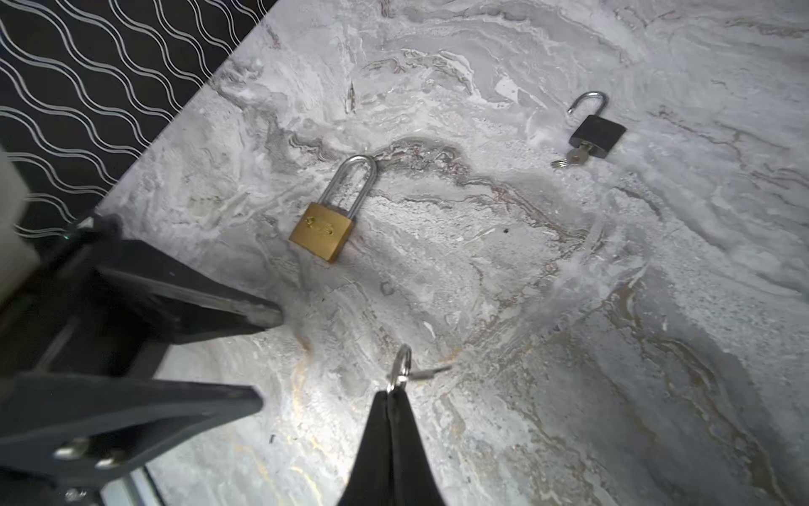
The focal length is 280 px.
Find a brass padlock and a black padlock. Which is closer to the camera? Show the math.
Brass padlock: at (324, 227), depth ~ 28.1 cm
Black padlock: at (599, 132), depth ~ 24.3 cm
Compare the depths: 24.3 < 28.1
Answer: black padlock
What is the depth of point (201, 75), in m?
0.526
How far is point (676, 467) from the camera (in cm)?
16.7
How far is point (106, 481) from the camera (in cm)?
12.3
